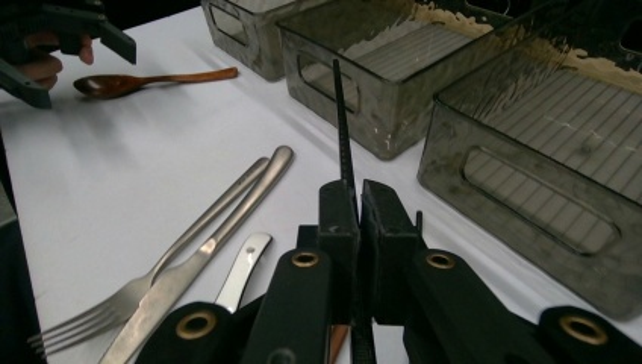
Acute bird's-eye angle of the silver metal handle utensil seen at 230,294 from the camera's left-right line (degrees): 74°
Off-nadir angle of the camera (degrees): 42°
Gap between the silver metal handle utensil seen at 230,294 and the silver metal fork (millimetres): 37 millimetres
